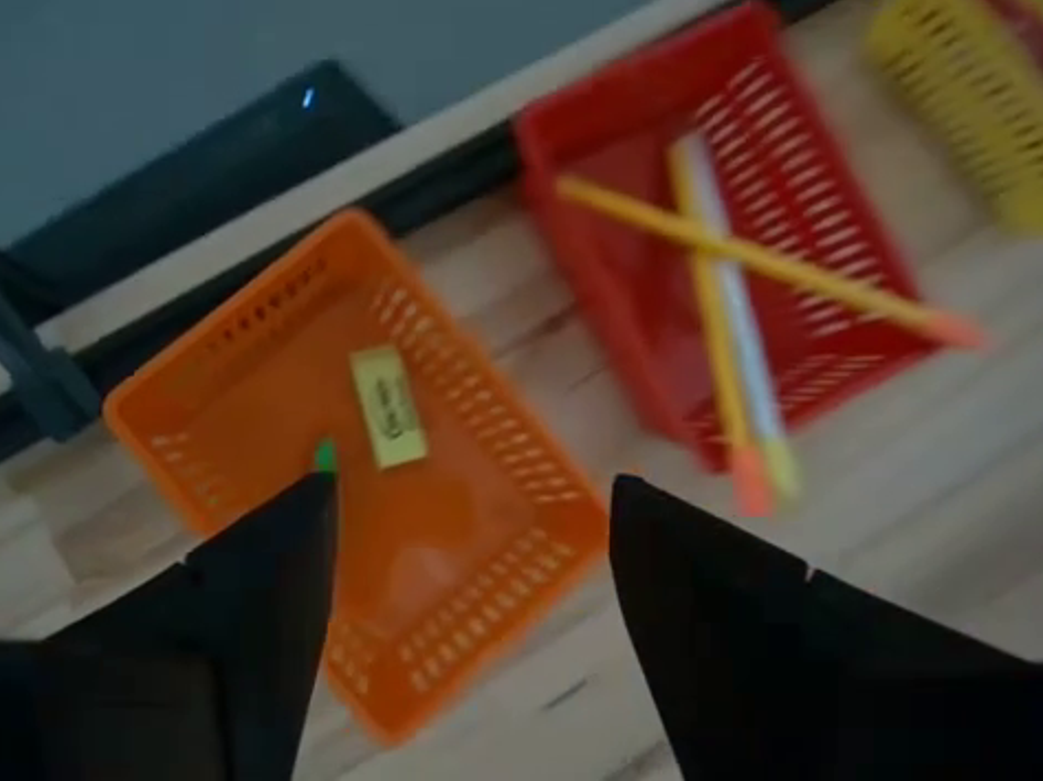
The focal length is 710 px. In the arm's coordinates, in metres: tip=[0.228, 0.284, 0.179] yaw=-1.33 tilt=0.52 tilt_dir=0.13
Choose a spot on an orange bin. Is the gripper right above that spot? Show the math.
Orange bin: at (471, 537)
Going straight down, the gripper lands at: (418, 514)
Error right in the picture ≈ 0.021 m
Error up in the picture ≈ -0.009 m
Picture right, in the arm's axes = (cos(yaw), sin(yaw)) = (cos(-1.33), sin(-1.33)) = (0.238, -0.971)
Picture up, in the arm's axes = (-sin(yaw), cos(yaw)) = (0.971, 0.238)
Move = error right × picture right + error up × picture up = 0.021 × (0.238, -0.971) + (-0.009) × (0.971, 0.238) = (-0.004, -0.023) m
Goal = tip + move = (0.228, 0.284) + (-0.004, -0.023) = (0.224, 0.261) m
Distance to move = √((-0.004)² + (-0.023)²) = 0.023 m
Lined up (within 0.02 m)? 0.023 ≥ 0.02, so no
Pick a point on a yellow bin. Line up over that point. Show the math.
Yellow bin: at (1039, 155)
Going straight down, the gripper lands at: (418, 514)
Error right in the picture ≈ 0.260 m
Error up in the picture ≈ 0.148 m
Picture right, in the arm's axes = (cos(yaw), sin(yaw)) = (cos(-1.33), sin(-1.33)) = (0.238, -0.971)
Picture up, in the arm's axes = (-sin(yaw), cos(yaw)) = (0.971, 0.238)
Move = error right × picture right + error up × picture up = 0.260 × (0.238, -0.971) + 0.148 × (0.971, 0.238) = (0.206, -0.217) m
Goal = tip + move = (0.228, 0.284) + (0.206, -0.217) = (0.434, 0.067) m
Distance to move = √(0.206² + (-0.217)²) = 0.299 m
Lined up to begin with (within 0.02 m)? 0.299 ≥ 0.02, so no
